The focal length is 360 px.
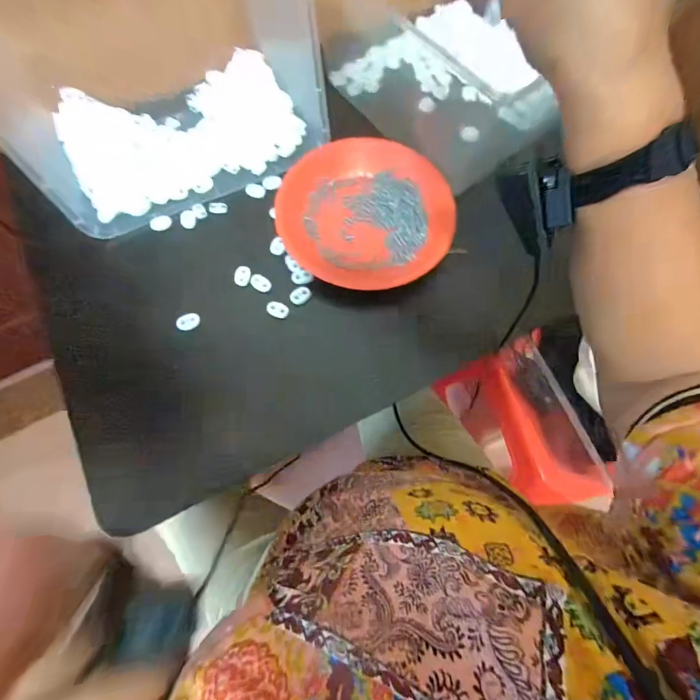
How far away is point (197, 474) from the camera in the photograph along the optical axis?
427 mm

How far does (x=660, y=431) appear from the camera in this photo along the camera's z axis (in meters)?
0.214

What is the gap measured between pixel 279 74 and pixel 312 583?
1.765 feet

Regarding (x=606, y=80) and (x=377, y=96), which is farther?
(x=377, y=96)

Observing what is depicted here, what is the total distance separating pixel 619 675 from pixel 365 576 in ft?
0.421

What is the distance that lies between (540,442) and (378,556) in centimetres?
50.6

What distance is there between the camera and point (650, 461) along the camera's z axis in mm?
213

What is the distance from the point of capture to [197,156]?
1.419 feet

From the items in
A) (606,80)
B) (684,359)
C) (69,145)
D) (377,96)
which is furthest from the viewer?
(377,96)

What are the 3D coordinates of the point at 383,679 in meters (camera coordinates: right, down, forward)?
(0.016, 0.154, 0.167)

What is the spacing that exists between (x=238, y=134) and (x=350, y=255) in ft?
0.699

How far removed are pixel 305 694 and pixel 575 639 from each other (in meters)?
0.133

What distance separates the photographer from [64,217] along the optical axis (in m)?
0.363

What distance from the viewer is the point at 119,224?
0.411 meters

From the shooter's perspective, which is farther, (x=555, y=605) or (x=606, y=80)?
(x=606, y=80)

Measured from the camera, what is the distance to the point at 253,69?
447mm

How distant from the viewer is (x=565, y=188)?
22.4 cm

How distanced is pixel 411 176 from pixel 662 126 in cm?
25.5

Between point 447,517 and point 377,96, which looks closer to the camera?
point 447,517

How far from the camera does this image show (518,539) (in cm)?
21.2

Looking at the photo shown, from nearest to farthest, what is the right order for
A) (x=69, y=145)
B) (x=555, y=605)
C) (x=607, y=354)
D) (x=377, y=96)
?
1. (x=555, y=605)
2. (x=607, y=354)
3. (x=69, y=145)
4. (x=377, y=96)

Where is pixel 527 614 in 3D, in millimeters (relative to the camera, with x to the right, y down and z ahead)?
(87, 130, 176)

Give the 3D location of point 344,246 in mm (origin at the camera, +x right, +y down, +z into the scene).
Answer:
(-6, -119, 412)
